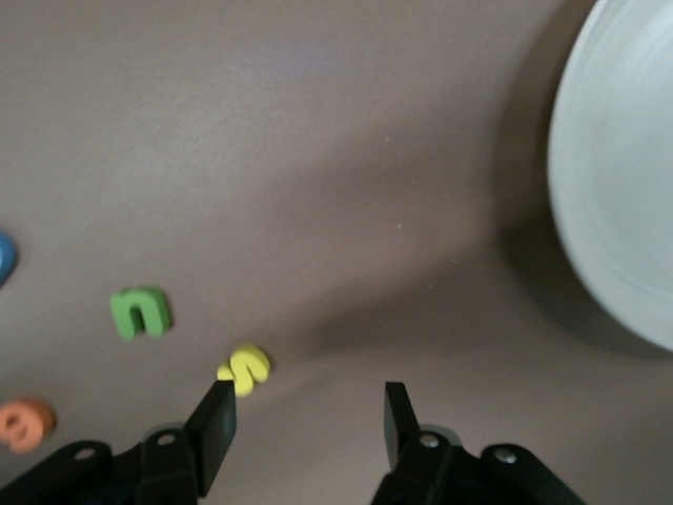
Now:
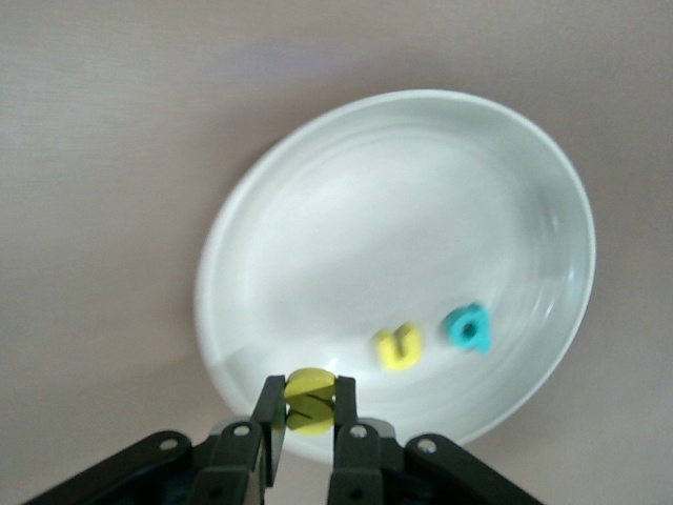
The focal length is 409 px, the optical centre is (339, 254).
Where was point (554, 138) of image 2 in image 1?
out of view
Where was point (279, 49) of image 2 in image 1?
out of view
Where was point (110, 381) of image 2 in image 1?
[409, 276]
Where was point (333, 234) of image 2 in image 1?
out of view
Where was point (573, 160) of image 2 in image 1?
out of view
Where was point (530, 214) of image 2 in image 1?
out of view
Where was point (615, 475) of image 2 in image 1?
out of view
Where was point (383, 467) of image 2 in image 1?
on the gripper
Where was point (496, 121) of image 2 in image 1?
out of view
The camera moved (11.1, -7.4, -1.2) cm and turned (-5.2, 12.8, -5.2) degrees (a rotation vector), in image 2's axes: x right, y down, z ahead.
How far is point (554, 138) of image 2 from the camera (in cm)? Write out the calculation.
Match in image 1: out of view, so can't triangulate
Depth ~ 21.2 cm
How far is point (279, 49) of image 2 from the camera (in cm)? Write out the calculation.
Match in image 1: out of view, so can't triangulate
Depth ~ 17.6 cm
